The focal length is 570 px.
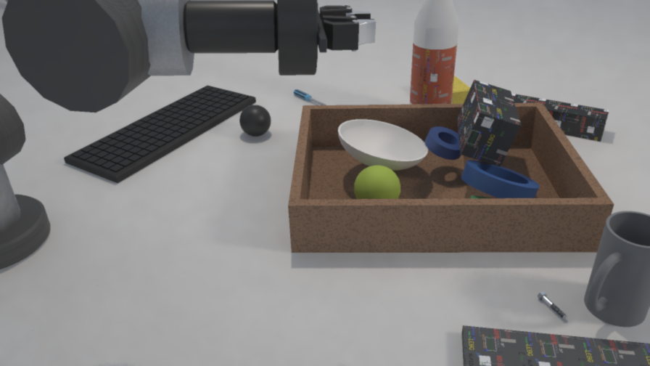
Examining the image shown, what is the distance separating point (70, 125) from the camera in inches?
43.29

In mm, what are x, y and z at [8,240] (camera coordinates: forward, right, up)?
(736, -407, -73)

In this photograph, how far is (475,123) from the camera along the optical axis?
2.667ft

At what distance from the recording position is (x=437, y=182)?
2.909 feet

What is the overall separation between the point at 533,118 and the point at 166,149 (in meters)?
0.622

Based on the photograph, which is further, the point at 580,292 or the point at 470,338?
the point at 580,292

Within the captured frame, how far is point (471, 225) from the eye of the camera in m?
0.723

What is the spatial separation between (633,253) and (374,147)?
0.427m

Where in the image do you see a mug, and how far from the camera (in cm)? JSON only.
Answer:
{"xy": [624, 271], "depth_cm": 59.6}

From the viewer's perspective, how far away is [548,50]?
4.545ft

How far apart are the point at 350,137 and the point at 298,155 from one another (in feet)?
0.385

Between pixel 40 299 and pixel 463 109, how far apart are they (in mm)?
659

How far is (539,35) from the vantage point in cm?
148.4

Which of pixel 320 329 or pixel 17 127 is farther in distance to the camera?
pixel 17 127

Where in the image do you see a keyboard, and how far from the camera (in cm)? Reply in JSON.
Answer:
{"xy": [158, 133], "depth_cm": 102.3}

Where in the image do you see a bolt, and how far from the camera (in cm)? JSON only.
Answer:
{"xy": [551, 304], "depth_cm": 65.3}

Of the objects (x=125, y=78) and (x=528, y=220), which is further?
(x=528, y=220)

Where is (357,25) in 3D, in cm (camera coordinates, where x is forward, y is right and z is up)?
(47.9, 2.7, 13.1)

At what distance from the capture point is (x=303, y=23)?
1.545ft

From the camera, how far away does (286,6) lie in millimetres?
469
